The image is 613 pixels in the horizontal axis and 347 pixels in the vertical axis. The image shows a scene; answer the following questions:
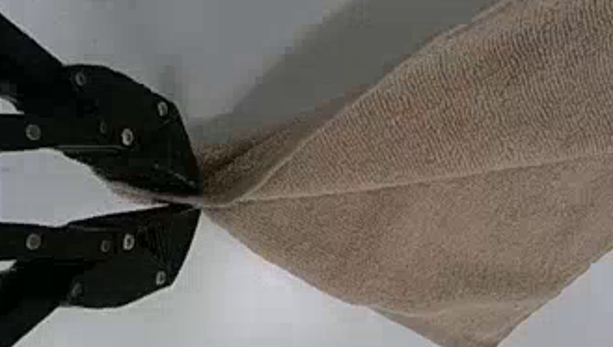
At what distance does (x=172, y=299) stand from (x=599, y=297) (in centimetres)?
32.1

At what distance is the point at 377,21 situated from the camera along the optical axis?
182 millimetres

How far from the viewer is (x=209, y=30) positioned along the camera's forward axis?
17.8 centimetres

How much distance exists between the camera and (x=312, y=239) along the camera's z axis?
23.2 cm

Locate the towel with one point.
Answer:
[457,189]

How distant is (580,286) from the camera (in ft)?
0.959

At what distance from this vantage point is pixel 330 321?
11.04 inches

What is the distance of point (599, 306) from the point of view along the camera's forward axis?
0.309 m

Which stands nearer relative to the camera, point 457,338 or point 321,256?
point 321,256

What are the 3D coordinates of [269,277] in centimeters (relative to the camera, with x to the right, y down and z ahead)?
(-2.3, 6.5, 25.2)

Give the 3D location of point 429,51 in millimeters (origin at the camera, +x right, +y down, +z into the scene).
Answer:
(60, -60, 195)

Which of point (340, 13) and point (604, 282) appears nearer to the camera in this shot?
point (340, 13)

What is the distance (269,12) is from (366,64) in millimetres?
50

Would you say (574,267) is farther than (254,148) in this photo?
Yes

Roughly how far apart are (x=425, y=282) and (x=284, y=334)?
0.106m

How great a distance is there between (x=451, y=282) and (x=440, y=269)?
1.3cm

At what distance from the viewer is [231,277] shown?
250mm

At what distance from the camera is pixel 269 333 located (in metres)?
0.279
